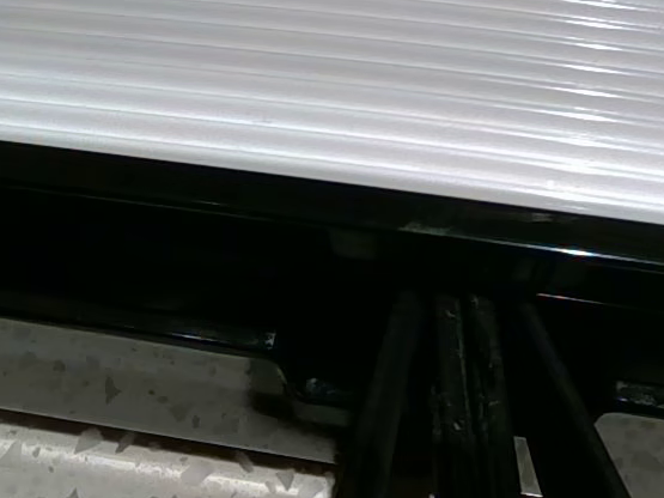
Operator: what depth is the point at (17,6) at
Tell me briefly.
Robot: Roughly 12.8 centimeters from the viewpoint.
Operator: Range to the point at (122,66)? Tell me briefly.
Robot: Around 11.9 centimeters.
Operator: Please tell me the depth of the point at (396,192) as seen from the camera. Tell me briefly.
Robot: About 10.3 centimeters from the camera.
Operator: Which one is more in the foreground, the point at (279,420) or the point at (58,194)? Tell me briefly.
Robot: The closer one is the point at (58,194).
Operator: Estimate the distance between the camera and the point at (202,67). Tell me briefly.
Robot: It's about 11.8 centimeters away.
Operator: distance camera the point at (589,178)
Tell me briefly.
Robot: Somewhere near 10.3 centimeters.
